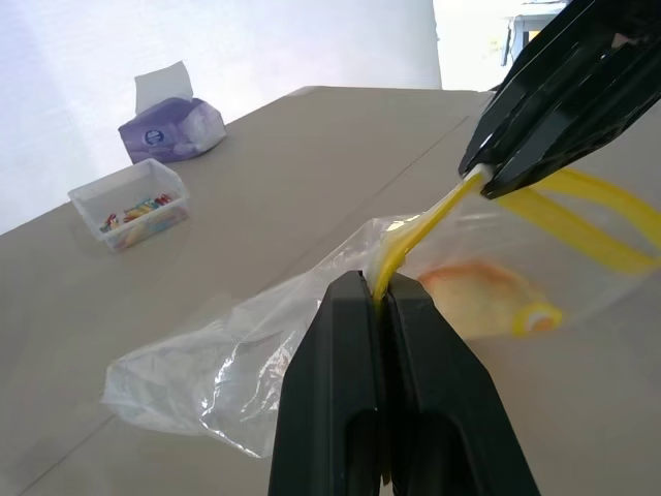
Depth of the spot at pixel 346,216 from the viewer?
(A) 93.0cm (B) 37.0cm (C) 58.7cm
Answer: B
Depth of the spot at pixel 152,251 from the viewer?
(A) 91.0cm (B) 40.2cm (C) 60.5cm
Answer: B
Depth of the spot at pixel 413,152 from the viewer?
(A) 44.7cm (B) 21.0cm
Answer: A
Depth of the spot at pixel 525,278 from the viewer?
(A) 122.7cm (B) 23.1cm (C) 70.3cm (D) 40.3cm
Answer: B
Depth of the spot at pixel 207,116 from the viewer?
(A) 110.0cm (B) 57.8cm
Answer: B
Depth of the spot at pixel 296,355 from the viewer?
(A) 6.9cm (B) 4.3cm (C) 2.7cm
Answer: A
